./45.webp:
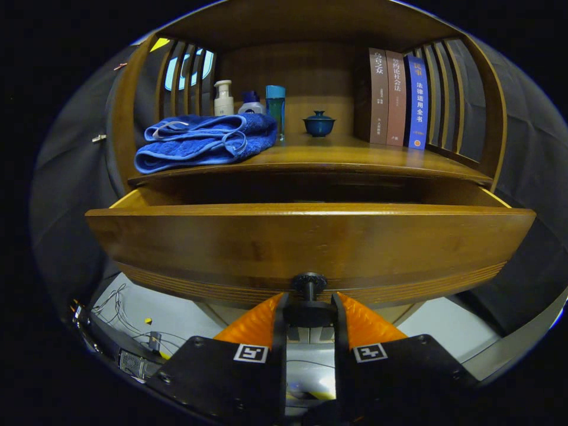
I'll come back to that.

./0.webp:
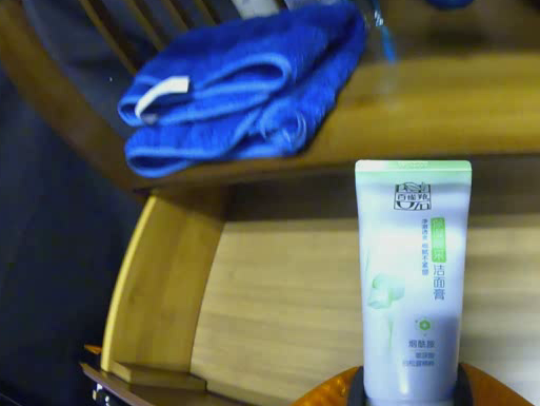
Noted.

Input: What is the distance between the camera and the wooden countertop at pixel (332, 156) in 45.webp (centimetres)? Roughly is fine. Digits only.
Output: 20
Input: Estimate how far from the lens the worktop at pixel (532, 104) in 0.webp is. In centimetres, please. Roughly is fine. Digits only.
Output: 15
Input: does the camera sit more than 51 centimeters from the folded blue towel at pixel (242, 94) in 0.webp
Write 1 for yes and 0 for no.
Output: 0
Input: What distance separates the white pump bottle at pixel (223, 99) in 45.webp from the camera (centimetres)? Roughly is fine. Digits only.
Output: 33
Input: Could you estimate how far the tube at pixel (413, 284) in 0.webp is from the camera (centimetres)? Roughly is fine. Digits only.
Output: 10
